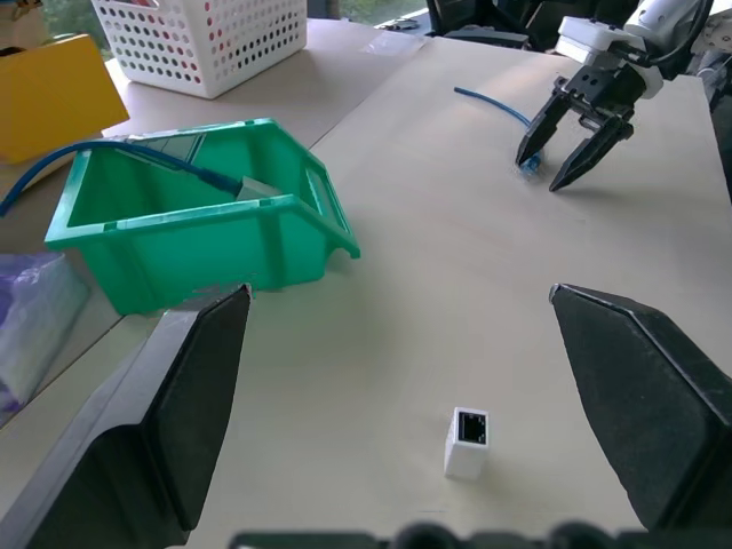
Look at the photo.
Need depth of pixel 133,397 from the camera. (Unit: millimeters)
62 mm.
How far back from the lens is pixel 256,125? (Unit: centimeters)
About 32.3 cm.
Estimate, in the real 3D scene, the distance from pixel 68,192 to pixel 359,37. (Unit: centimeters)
I'd say 56.7 cm.
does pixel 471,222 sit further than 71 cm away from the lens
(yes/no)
no
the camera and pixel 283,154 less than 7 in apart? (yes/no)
no
